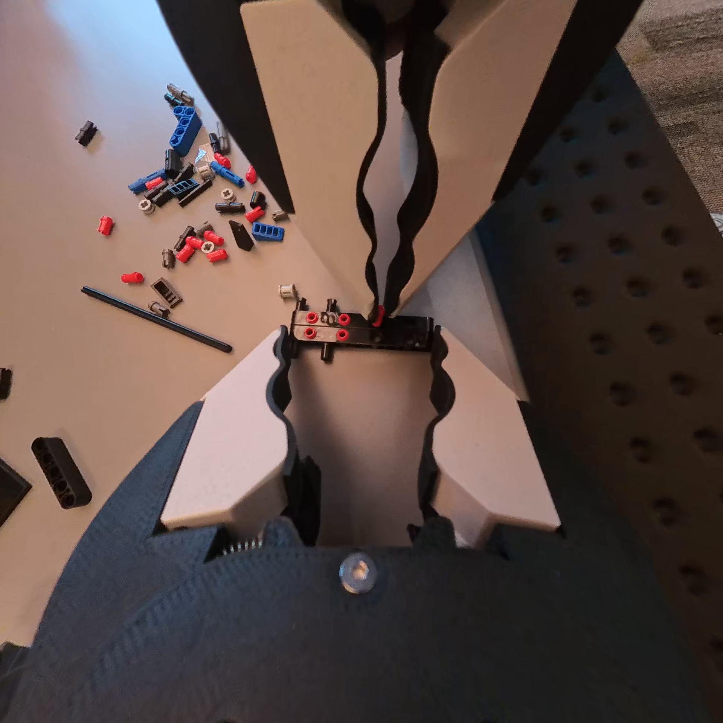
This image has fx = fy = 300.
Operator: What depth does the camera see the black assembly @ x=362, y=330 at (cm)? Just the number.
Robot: 14.9
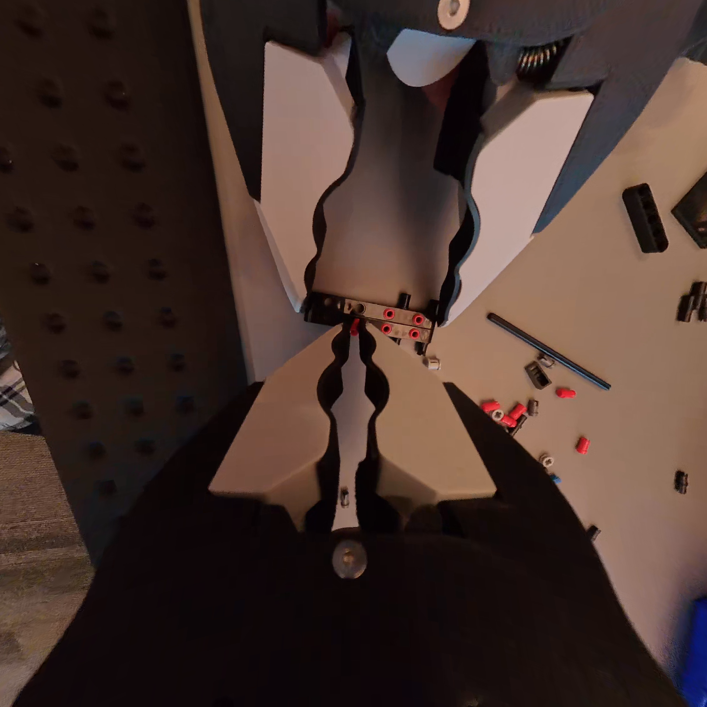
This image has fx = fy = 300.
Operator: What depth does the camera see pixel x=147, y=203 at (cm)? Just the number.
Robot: 12.6
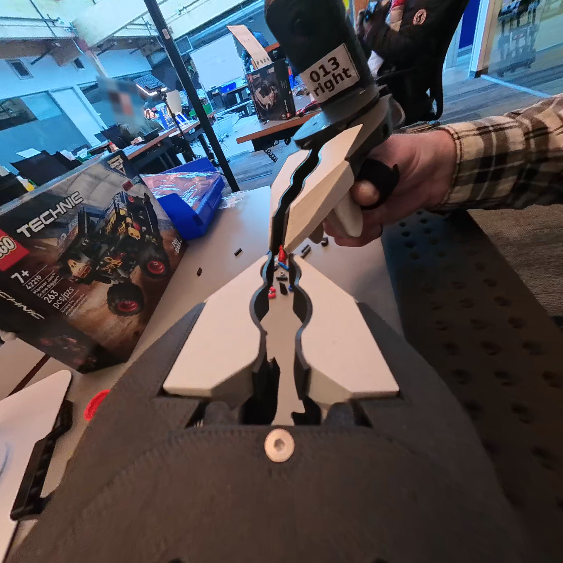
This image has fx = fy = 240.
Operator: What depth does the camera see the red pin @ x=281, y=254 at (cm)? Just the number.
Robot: 14.3
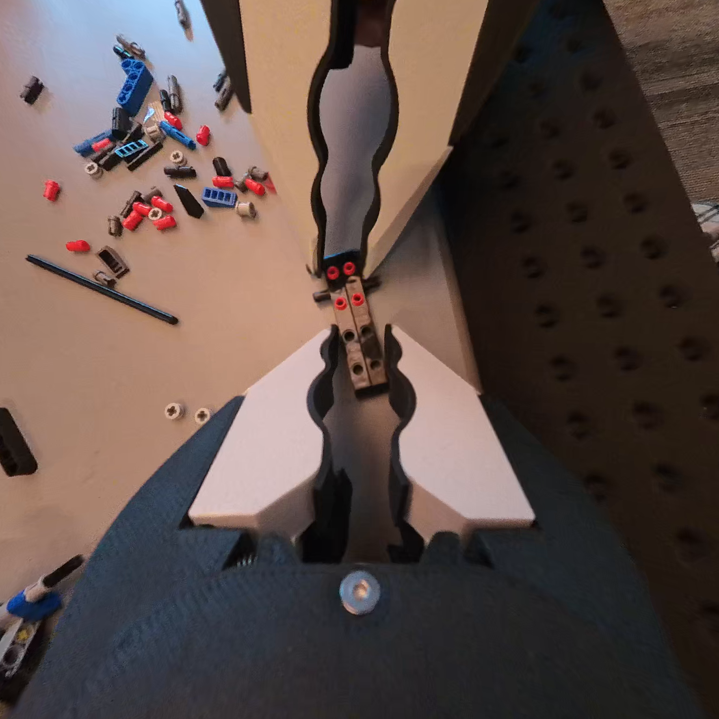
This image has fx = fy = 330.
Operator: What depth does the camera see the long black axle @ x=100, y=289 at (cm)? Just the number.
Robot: 17.0
